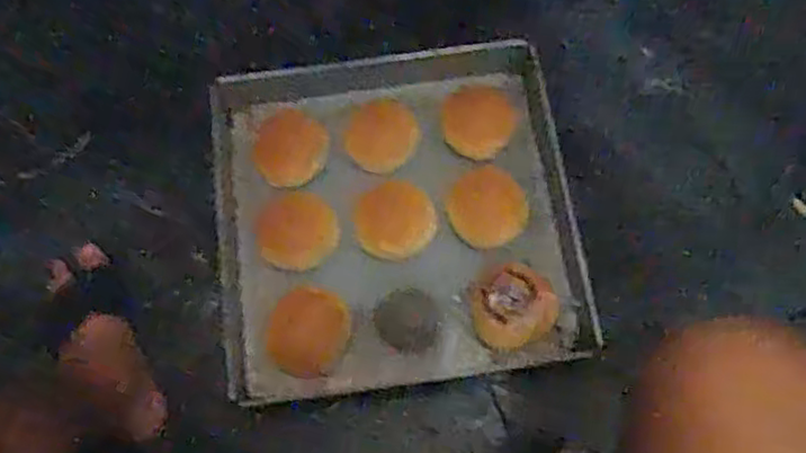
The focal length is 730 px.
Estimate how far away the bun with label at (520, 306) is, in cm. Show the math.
Opposite edges: (469, 306), (559, 306)
True size ≈ 10.9 cm
Size in the image = 559 - 469 = 90 px
Distance from the camera = focal length · true size / size in the image = 730 · 10.9 / 90 = 88.4 cm
